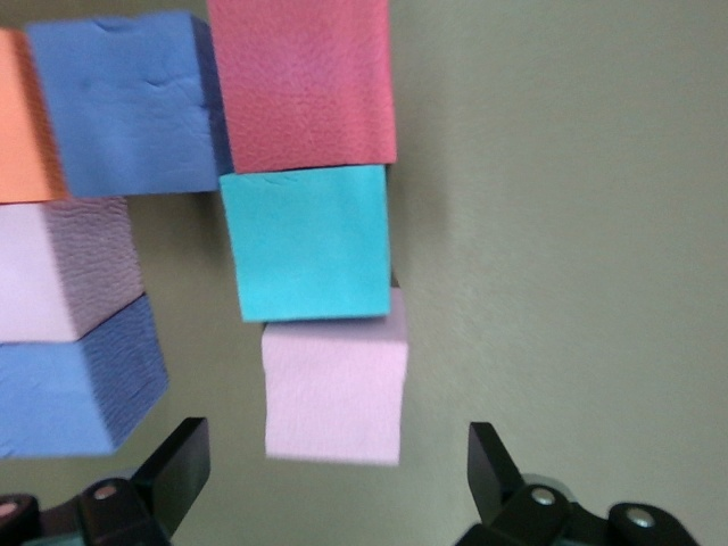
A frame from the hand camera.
**Question:** Do you think point x=299, y=88 or point x=694, y=201 is closer to the camera?
**Answer:** point x=299, y=88

**Question:** If I drew a straight line from point x=299, y=88 to point x=675, y=350, how long would it be in inches?
**Answer:** 9.1 in

**Question:** Judging from the image, how far is point x=193, y=287 from point x=537, y=485 in inches?
**Answer:** 7.5 in

**Question:** Tell me how far it is between point x=692, y=410 and point x=612, y=311. Report lengths in inches.
**Answer:** 3.2 in

**Question:** Depth estimate for point x=692, y=410, please. Report lengths in inches.
**Answer:** 9.7 in

**Question:** How far into the scene is point x=537, y=485, counting from the camera in inches?
**Answer:** 4.3 in

**Question:** Tell me how far into the scene point x=675, y=350 sits, measured from the camera. Report lengths in inches.
**Answer:** 9.3 in

**Question:** So how far away from us is point x=612, y=311 in this picture in inches?
**Answer:** 9.1 in

